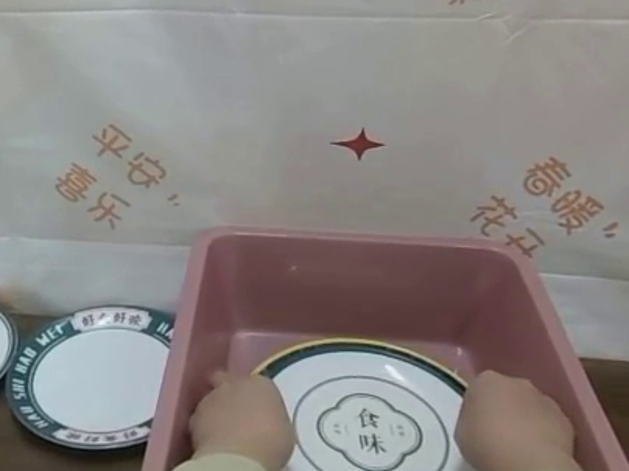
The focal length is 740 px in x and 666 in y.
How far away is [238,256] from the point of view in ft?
2.323

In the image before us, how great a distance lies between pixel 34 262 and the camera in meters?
0.713

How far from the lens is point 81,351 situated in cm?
98.5

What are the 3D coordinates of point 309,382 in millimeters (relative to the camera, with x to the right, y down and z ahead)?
(-7, 134, 647)

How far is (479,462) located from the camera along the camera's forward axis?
1.631 ft

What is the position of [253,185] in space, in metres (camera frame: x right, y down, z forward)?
(-0.056, -0.050, 0.676)

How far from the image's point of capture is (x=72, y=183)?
2.146ft

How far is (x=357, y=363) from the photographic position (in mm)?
667

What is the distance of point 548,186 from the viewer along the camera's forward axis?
67.5 centimetres

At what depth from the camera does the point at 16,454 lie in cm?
60.5

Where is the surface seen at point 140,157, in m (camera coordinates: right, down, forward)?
(-0.156, -0.077, 0.648)

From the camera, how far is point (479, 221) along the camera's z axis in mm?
704
